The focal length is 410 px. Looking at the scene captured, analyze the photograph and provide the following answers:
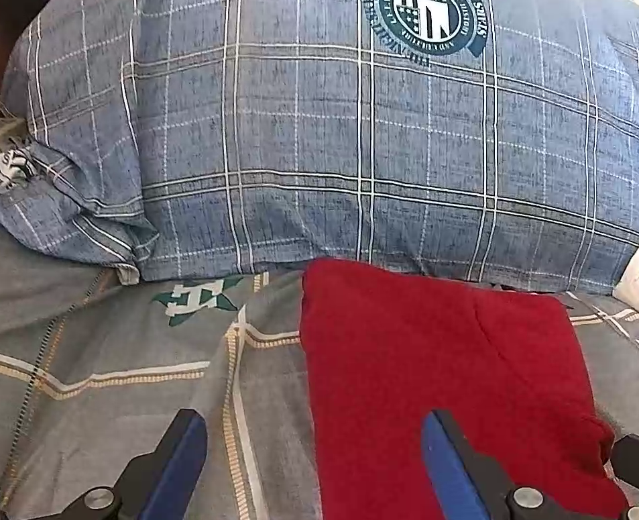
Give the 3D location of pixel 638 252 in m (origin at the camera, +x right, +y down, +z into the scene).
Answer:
(0.445, -0.025, 0.450)

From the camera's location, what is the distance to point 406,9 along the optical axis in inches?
16.49

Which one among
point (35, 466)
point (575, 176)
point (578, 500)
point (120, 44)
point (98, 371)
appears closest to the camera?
point (578, 500)

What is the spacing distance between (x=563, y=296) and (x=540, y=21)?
0.368 metres

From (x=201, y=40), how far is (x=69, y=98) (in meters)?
0.176

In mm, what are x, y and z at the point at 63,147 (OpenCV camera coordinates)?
(-297, -140, 405)

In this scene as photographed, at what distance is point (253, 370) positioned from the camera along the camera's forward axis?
31.2 centimetres

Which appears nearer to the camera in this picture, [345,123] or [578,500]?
[578,500]

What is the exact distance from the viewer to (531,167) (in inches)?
17.74

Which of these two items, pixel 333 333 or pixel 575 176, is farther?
pixel 575 176

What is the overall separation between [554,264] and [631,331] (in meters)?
0.140

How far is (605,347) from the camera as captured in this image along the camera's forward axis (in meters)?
0.350

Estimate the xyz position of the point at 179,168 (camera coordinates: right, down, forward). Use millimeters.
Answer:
(-156, -105, 438)

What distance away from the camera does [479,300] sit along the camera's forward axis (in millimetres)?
299

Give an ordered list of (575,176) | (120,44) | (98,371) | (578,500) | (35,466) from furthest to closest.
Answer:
1. (575,176)
2. (120,44)
3. (98,371)
4. (35,466)
5. (578,500)

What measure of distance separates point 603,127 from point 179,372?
58.2 cm

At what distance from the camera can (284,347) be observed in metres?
0.339

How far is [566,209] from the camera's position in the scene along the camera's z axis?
0.454 m

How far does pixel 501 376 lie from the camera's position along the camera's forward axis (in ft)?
0.755

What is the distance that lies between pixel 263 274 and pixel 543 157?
1.213 feet

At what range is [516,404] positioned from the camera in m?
0.207

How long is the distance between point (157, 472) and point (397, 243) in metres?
0.416

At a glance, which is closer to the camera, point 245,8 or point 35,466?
point 35,466
